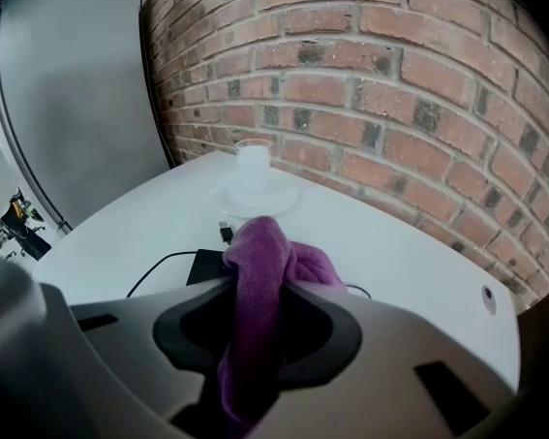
distance from camera to pixel <225, 166>? [mm] Digits only.

323

Which is nearer to us in this shot, pixel <394, 237> or pixel <159, 267>?

pixel <159, 267>

How far away does pixel <249, 311> sit from the point where this was shot? [mm] Digits only.

83

Distance of pixel <285, 154> from the lens? [mm] Digits only.

296

which of pixel <137, 273> and pixel <350, 155> does the camera see from farther away

pixel <350, 155>

What's the straight distance from pixel <249, 311> over to pixel <350, 155>? [mm] Digits only.

264

Now find how far pixel <225, 166> is from pixel <159, 267>. [mm] Digits only.

262

